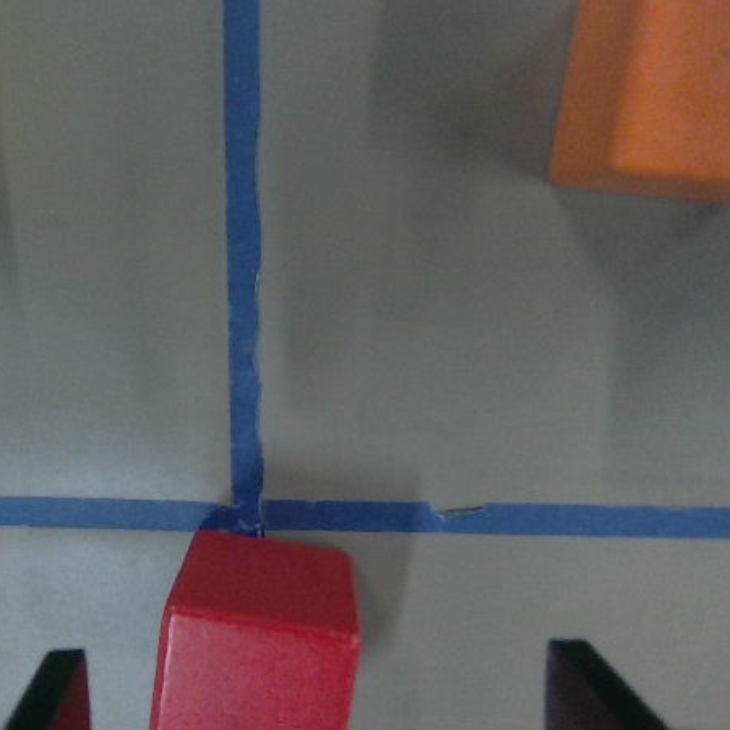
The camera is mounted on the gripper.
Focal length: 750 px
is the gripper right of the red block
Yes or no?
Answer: yes
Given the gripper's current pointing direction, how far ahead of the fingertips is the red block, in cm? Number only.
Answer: 2.3
